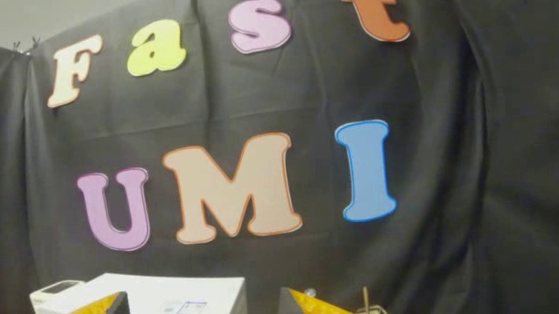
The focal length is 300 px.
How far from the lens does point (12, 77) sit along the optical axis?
80.1 centimetres

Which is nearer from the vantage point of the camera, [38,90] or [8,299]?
[8,299]

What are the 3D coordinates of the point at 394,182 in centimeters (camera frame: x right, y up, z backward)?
(32.8, -7.3, -77.9)

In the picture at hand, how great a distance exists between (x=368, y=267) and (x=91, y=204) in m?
0.907

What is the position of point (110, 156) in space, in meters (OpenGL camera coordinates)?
(-0.537, 0.007, -0.826)

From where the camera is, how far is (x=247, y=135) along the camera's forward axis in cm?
80.8

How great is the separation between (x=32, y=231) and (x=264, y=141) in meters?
1.003

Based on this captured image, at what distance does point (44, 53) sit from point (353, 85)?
123.9 cm

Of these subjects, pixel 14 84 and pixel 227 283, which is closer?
pixel 227 283

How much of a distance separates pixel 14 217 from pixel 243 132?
0.951 metres

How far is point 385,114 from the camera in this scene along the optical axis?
2.599 feet

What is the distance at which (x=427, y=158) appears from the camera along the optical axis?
77.4 centimetres

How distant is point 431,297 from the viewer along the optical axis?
0.753 m

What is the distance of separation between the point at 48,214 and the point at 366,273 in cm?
112.9

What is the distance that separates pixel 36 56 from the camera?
894mm

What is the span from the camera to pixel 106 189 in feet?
2.680

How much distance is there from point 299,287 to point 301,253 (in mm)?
119

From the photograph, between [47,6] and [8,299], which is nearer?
[8,299]

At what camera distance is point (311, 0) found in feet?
2.735

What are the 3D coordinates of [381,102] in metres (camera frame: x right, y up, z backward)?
(0.300, 0.174, -0.796)

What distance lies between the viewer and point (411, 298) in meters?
0.756
